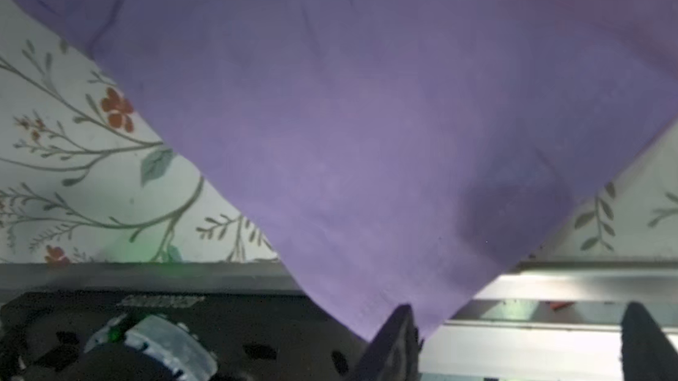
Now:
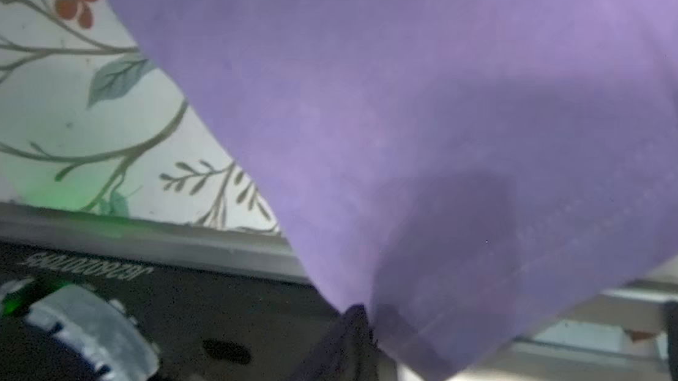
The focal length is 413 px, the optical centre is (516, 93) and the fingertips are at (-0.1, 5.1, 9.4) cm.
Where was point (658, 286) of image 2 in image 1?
[552, 265]
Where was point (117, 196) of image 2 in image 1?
[172, 247]
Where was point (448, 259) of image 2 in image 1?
[398, 264]
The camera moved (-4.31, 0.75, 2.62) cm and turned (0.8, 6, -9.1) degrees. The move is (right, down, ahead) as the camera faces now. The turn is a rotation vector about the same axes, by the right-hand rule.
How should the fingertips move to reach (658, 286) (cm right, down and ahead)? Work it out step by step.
In image 1: (552, 265)
Lens distortion: small
Corrected for the turn = (552, 265) rotated by (-0.8, -6, 9.1) degrees = (481, 272)
Shift in x = 481 - 658 = -177 px
Pixels from centre = 481 - 516 = -35 px
Depth = (focal length * move right - pixels from centre * move ahead) / shift = (413 * (-4.31) - (-35) * 2.62) / (-177) = (-1780.03 - (-91.7)) / (-177) = -1688.33 / (-177) = 9.5 cm
Right of the camera ≈ 3.3 cm
Down from the camera ≈ 4.2 cm
From the fingertips = (right, down, depth) - fingertips = (3.3, 4.2, 9.5) - (-0.1, 5.1, 9.4) = (3.4, -0.9, 0.1) cm
Would closing now pinch that exact spot? maybe
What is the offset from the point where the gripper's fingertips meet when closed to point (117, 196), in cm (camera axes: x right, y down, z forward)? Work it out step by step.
In image 1: (172, 247)
Lens distortion: small
Corrected for the turn = (172, 247) rotated by (-0.8, -6, 9.1) degrees = (66, 204)
Shift in x = 66 - 117 = -51 px
Pixels from centre = 66 - 516 = -450 px
Depth = (focal length * move right - pixels from centre * move ahead) / shift = (413 * (-4.31) - (-450) * 2.62) / (-51) = (-1780.03 - (-1179)) / (-51) = -601.03 / (-51) = 11.8 cm
Right of the camera = (x - centre x) * depth / focal length = (117 - 516) * 11.8 / 413 = -11.4 cm
Down from the camera = (y - centre y) * depth / focal length = (196 - 93) * 11.8 / 413 = 2.9 cm
From the fingertips = (right, down, depth) - fingertips = (-11.4, 2.9, 11.8) - (-0.1, 5.1, 9.4) = (-11.3, -2.2, 2.4) cm
Would closing now pinch that exact spot? no
